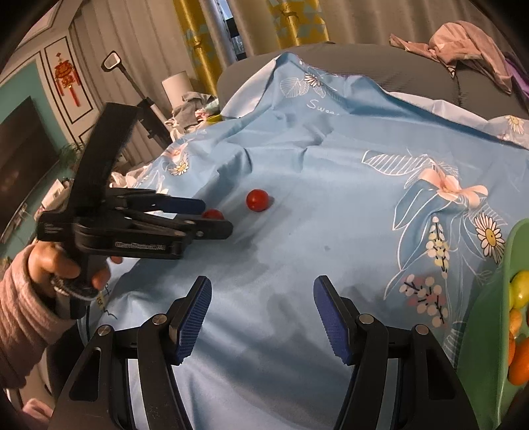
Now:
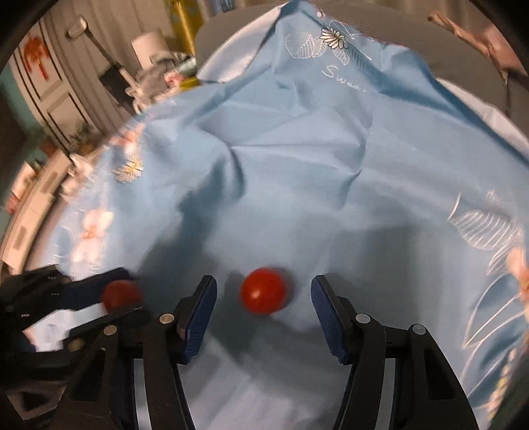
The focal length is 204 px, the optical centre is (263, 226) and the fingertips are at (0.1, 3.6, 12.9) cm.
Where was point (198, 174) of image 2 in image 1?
[227, 159]
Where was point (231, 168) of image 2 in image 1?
[245, 157]
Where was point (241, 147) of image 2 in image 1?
[250, 147]
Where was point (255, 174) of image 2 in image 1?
[257, 160]
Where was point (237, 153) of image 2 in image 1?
[248, 151]
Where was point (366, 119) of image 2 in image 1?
[327, 130]
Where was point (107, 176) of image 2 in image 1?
[163, 172]
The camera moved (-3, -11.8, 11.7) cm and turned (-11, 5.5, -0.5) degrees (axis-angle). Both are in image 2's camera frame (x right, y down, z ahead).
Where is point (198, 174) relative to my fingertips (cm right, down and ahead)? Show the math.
Same point in image 1: (227, 159)
Lens distortion: small
Corrected for the turn = (227, 159) rotated by (11, -5.5, 0.5) degrees = (203, 109)
Parallax in y = 109 - 174 = -65 px
Pixels from centre = 109 - 226 = -117 px
Depth = (focal length * move down - pixels from centre * move ahead) / parallax = (204 * (-11.8) - (-117) * 11.7) / (-65) = (-2407.2 - (-1368.9)) / (-65) = -1038.3 / (-65) = 16.0 cm
Right of the camera ~ -5.4 cm
Down from the camera ~ -4.3 cm
From the fingertips = (right, down, depth) - fingertips = (-5.4, -4.3, 16.0) - (0.1, 3.6, 12.9) = (-5.5, -7.9, 3.1) cm
Would the fingertips close on that exact spot? no
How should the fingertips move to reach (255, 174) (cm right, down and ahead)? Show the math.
Same point in image 1: (257, 160)
Lens distortion: small
Corrected for the turn = (257, 160) rotated by (11, -5.5, 0.5) degrees = (237, 112)
Parallax in y = 112 - 174 = -62 px
Pixels from centre = 112 - 226 = -114 px
Depth = (focal length * move down - pixels from centre * move ahead) / parallax = (204 * (-11.8) - (-114) * 11.7) / (-62) = (-2407.2 - (-1333.8)) / (-62) = -1073.4 / (-62) = 17.3 cm
Right of the camera ~ -0.8 cm
Down from the camera ~ -4.6 cm
From the fingertips = (right, down, depth) - fingertips = (-0.8, -4.6, 17.3) - (0.1, 3.6, 12.9) = (-0.9, -8.2, 4.4) cm
Would the fingertips close on that exact spot? no
